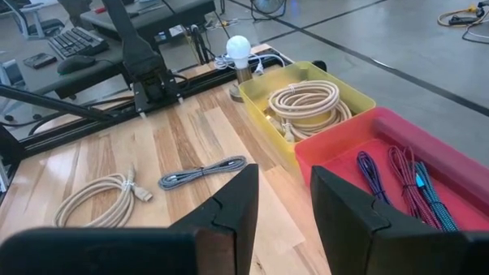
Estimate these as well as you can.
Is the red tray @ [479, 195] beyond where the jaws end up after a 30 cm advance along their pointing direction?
No
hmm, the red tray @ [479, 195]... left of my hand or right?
right
